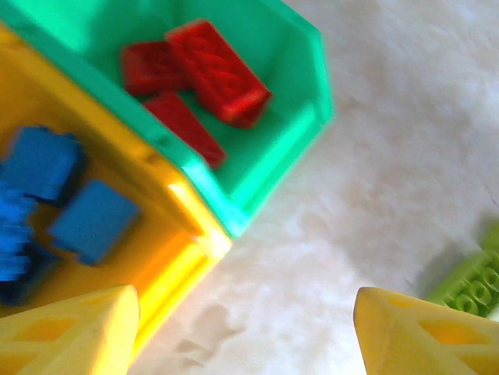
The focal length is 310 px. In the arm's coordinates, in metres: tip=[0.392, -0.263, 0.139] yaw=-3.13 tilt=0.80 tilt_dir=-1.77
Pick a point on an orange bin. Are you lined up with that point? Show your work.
Orange bin: pixel (167, 269)
Spot straight below the gripper: (208, 296)
Offset right in the picture: about -0.027 m
Offset up in the picture: about 0.014 m
Picture right, in the arm's axes = (cos(yaw), sin(yaw)) = (cos(-3.13), sin(-3.13)) = (-1.000, -0.012)
Picture up, in the arm's axes = (-sin(yaw), cos(yaw)) = (0.012, -1.000)
Move = offset right * picture right + offset up * picture up = -0.027 * (-1.000, -0.012) + 0.014 * (0.012, -1.000) = (0.027, -0.014) m
Goal = tip + move = (0.392, -0.263) + (0.027, -0.014) = (0.419, -0.277) m
Distance to move = sqrt(0.027^2 + (-0.014)^2) = 0.030 m
Lined up (within 0.02 m)? 0.030 >= 0.02, so no
